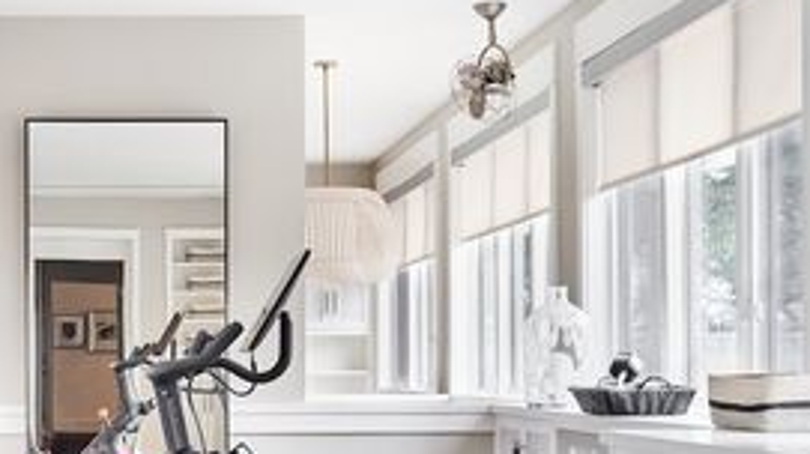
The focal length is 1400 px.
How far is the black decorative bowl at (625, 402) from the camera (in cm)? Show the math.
Opposite edges: (572, 395), (694, 395)
Real span ≈ 38.1 cm
Span in pixels = 694 − 572 = 122 px
Distance = focal length × real span ÷ span in pixels = 1400 × 38.1 ÷ 122 = 437.2 cm
